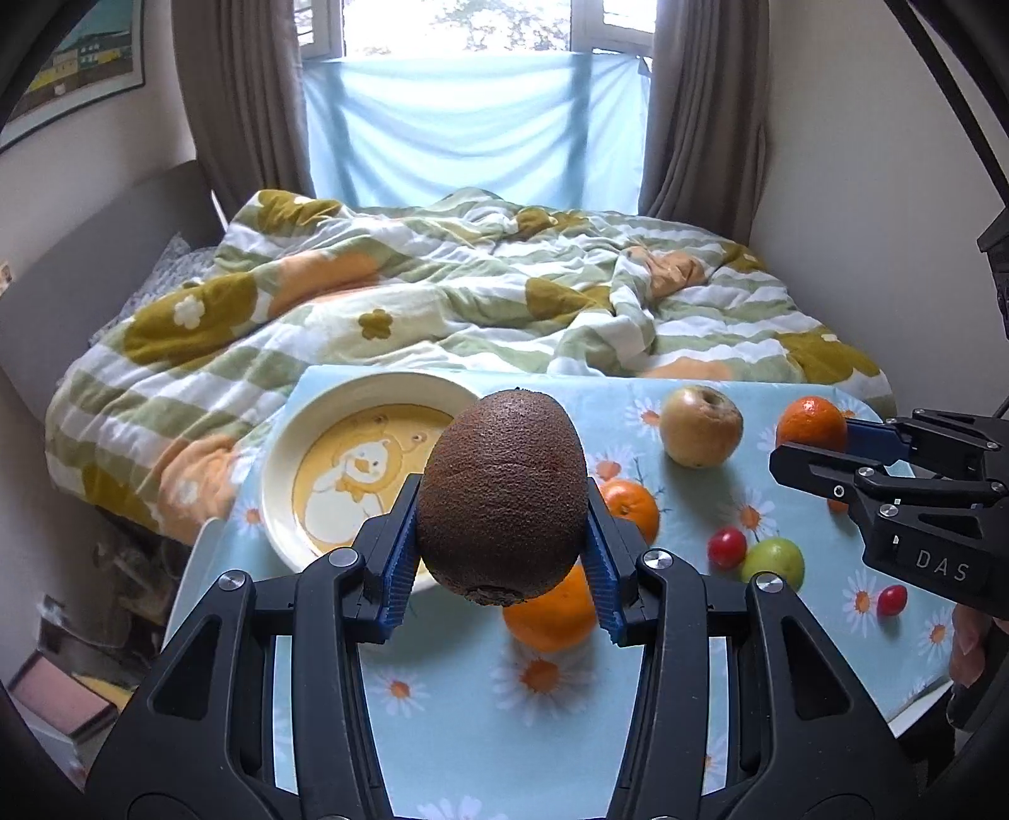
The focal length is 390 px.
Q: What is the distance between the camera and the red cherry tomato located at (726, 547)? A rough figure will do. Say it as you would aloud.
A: twenty-three centimetres
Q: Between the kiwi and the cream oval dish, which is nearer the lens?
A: the kiwi
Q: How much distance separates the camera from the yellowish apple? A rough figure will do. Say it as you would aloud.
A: twenty-seven centimetres
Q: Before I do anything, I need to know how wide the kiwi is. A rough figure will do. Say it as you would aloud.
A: five centimetres
